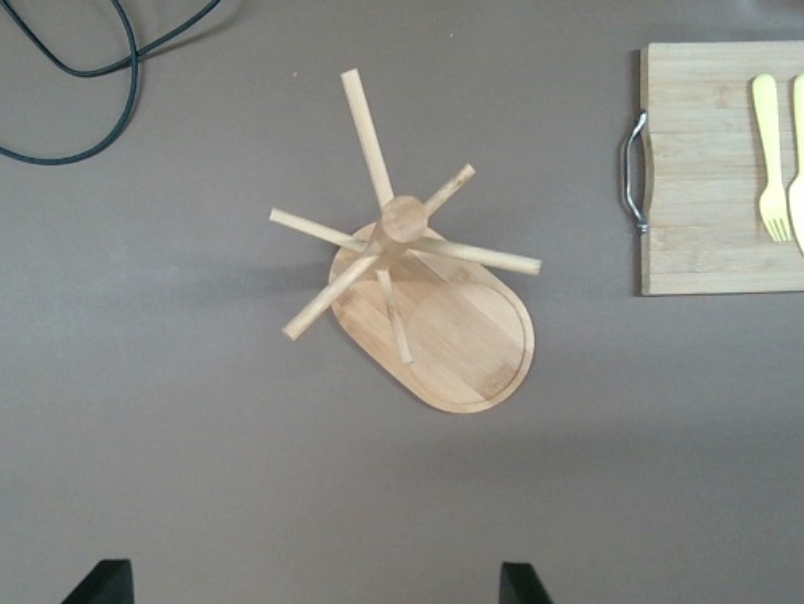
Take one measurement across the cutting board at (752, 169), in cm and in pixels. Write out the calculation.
True span ≈ 23.8 cm
Endpoints: (751, 43), (753, 292)
Span in the image = √((753 − 751)² + (292 − 43)²) = 249 px
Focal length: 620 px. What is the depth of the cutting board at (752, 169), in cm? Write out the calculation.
Distance = focal length × true span ÷ span in the image = 620 × 23.8 ÷ 249 = 59.3 cm
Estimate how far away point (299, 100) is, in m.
0.598
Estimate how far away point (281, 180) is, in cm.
60.2
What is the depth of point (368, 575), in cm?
63.0
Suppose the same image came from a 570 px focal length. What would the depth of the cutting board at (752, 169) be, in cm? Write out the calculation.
Distance = focal length × true span ÷ span in the image = 570 × 23.8 ÷ 249 = 54.5 cm
